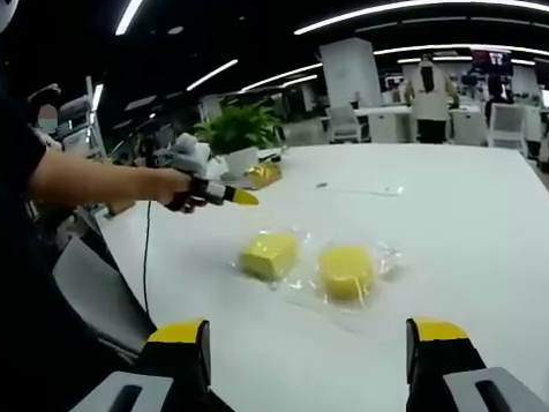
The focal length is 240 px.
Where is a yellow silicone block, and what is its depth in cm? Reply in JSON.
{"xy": [270, 256], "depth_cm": 40.1}
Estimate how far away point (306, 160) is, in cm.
114.1
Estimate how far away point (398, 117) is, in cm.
305.6
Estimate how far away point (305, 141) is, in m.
5.382
